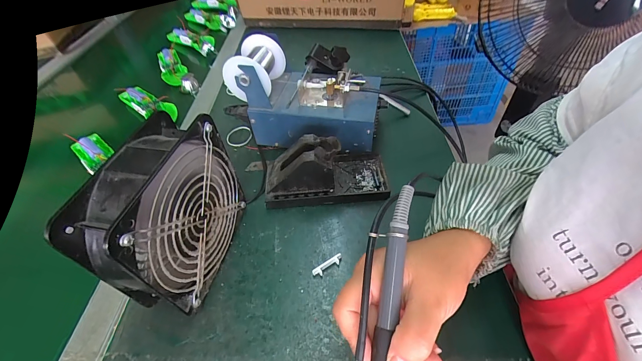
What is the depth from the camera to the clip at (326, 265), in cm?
31.5
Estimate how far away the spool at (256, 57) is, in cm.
40.7
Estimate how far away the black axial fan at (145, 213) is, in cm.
28.1
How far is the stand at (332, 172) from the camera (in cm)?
37.7
